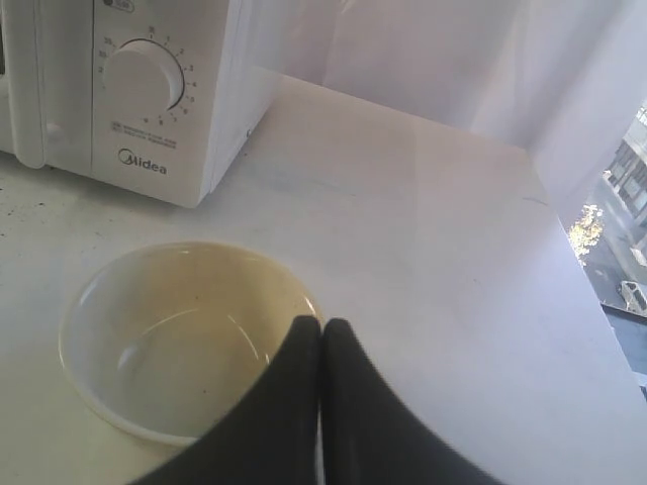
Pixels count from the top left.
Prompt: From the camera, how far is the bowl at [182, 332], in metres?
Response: ~0.297 metres

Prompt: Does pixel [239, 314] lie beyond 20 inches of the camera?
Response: no

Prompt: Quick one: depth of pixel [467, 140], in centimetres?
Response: ~68.6 centimetres

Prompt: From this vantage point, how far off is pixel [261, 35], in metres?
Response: ~0.410 metres

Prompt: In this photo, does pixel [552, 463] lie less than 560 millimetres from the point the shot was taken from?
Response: yes

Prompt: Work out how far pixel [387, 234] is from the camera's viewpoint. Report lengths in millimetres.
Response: ~448 millimetres

